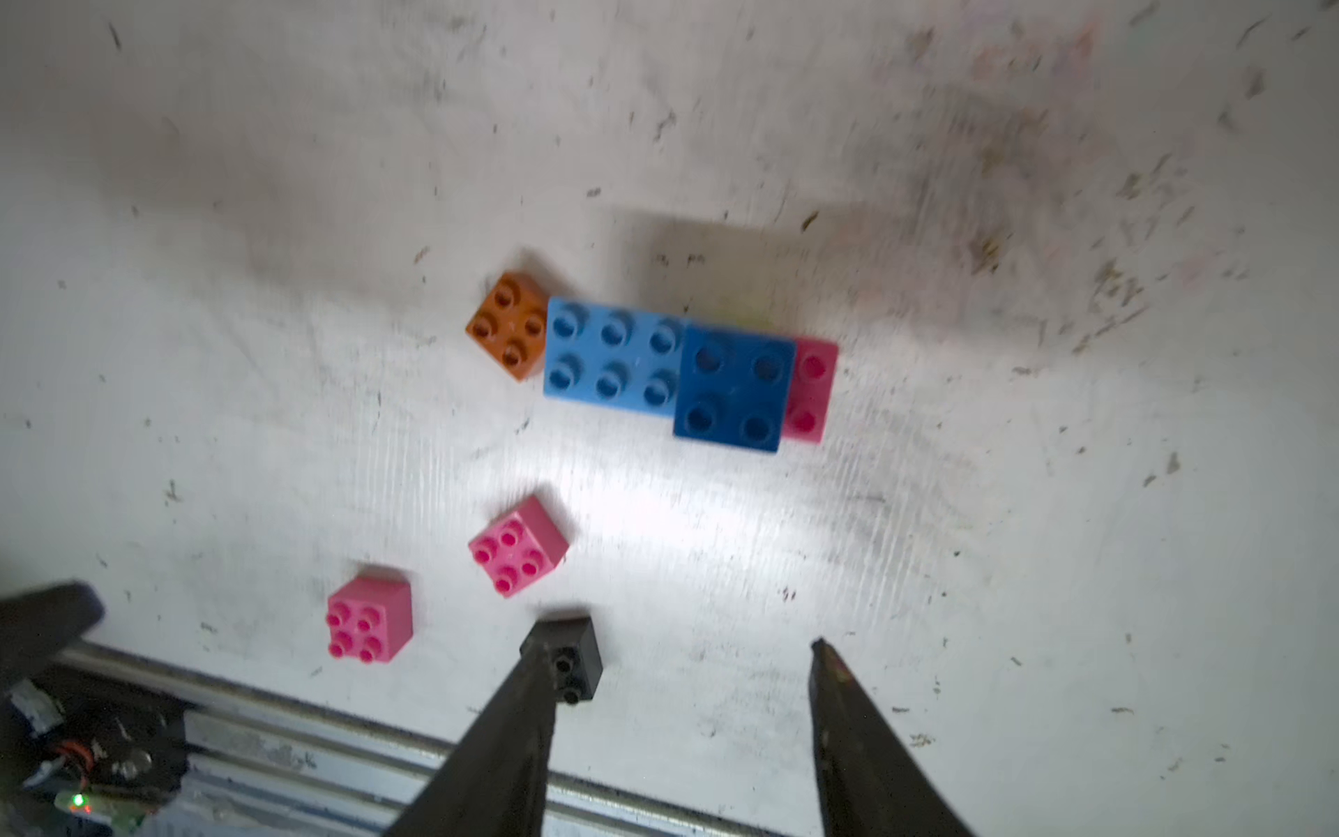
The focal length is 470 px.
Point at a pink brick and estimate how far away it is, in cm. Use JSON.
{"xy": [815, 391], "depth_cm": 15.8}
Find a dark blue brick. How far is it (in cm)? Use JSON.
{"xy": [731, 389], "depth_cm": 13.9}
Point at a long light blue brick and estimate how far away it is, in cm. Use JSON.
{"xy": [612, 356], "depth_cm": 15.5}
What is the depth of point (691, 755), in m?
0.254
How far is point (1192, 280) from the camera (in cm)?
18.9
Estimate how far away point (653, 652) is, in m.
0.245
